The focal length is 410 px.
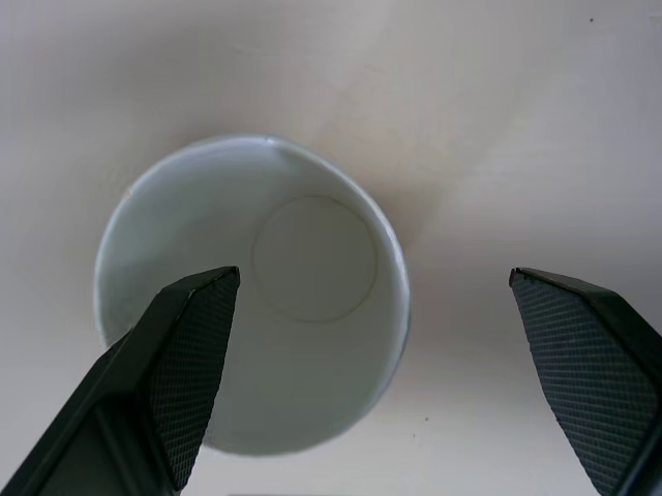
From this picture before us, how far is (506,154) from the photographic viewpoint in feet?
0.518

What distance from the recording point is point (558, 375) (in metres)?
0.083

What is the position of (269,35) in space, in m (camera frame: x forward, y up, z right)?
(0.165, 0.088, -0.025)

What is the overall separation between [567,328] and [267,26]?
155 mm

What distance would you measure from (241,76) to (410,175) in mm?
81

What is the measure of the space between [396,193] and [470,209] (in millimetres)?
30

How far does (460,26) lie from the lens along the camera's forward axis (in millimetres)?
155

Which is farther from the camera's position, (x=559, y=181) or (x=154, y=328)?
(x=559, y=181)

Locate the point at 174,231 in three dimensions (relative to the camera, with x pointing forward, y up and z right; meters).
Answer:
(0.106, 0.005, -0.041)

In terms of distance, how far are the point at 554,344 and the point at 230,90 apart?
15.2 centimetres

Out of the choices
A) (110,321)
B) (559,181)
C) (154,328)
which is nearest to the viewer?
(154,328)

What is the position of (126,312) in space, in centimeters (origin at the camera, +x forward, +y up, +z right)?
(9.4, -1.5, -4.8)

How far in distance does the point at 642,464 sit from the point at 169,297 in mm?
83

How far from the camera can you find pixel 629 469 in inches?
2.52

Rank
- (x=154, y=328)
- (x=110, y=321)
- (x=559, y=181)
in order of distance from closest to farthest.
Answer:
(x=154, y=328) < (x=110, y=321) < (x=559, y=181)

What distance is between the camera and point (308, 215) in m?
0.168

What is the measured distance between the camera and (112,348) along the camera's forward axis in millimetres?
65

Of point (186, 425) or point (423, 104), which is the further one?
point (423, 104)

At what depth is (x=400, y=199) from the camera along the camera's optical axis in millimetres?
166

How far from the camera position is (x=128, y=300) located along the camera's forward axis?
0.312ft

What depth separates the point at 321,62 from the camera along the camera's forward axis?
16.4 cm

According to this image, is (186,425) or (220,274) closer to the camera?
(186,425)
